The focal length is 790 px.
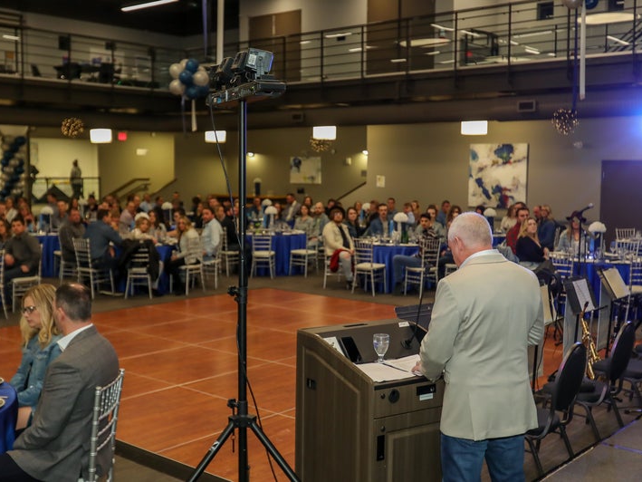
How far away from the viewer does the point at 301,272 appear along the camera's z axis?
14.1m

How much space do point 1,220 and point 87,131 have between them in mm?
12834

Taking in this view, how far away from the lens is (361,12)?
17.9 meters

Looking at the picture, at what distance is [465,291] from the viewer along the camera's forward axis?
116 inches

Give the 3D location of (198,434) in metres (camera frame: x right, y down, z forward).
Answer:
(-0.83, 1.32, 5.35)

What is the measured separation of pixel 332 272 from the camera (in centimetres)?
1220

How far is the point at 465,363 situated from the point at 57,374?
165cm

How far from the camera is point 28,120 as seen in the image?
1559cm

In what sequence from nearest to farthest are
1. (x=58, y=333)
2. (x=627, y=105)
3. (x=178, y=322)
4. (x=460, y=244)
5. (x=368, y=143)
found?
(x=460, y=244) < (x=58, y=333) < (x=178, y=322) < (x=627, y=105) < (x=368, y=143)

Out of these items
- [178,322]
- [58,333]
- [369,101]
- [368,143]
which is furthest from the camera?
[368,143]

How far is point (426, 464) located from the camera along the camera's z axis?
3.37 meters

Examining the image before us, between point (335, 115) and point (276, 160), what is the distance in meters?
8.68

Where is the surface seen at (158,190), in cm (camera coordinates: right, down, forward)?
(-493, -153, 2390)

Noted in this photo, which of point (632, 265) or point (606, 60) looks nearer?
point (632, 265)

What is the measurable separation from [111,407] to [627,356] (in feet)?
11.5

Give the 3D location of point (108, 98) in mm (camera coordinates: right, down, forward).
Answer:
(-4419, -2962, 16294)

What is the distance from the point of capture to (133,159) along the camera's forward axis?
82.9 ft

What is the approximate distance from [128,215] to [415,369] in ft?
37.6

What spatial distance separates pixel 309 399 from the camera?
11.9 feet

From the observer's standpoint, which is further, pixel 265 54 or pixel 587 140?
pixel 587 140

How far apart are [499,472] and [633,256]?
7691 millimetres

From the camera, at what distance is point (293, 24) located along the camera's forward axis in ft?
62.7

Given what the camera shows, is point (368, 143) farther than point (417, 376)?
Yes
